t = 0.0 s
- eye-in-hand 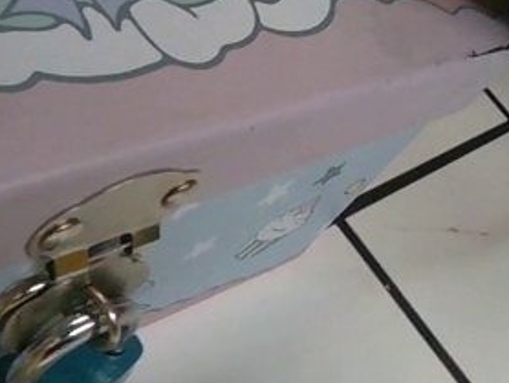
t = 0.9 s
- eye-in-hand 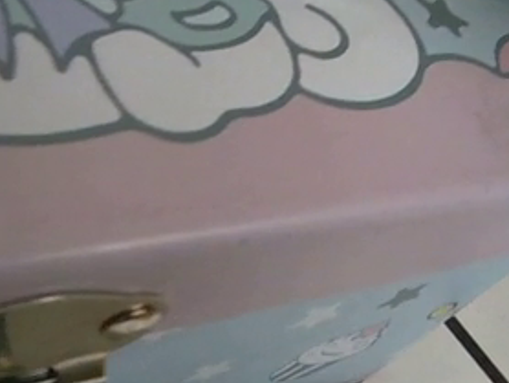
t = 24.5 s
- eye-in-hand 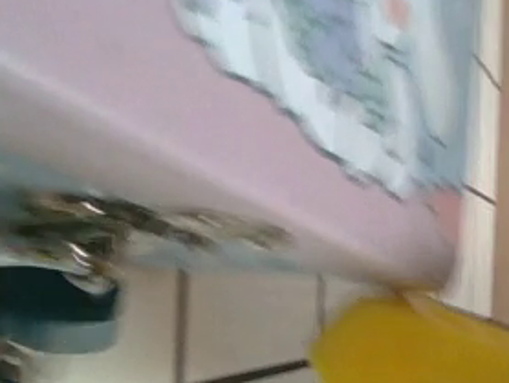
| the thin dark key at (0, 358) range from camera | 0.137 m. |
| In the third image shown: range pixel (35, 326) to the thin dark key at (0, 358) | 0.017 m. |
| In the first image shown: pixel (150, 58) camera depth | 0.080 m. |
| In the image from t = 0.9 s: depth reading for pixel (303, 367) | 0.108 m. |
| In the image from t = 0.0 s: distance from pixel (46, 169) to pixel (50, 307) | 0.032 m. |
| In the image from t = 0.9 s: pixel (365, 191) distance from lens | 0.058 m. |
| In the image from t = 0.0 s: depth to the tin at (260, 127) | 0.084 m. |
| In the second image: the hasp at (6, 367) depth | 0.061 m. |
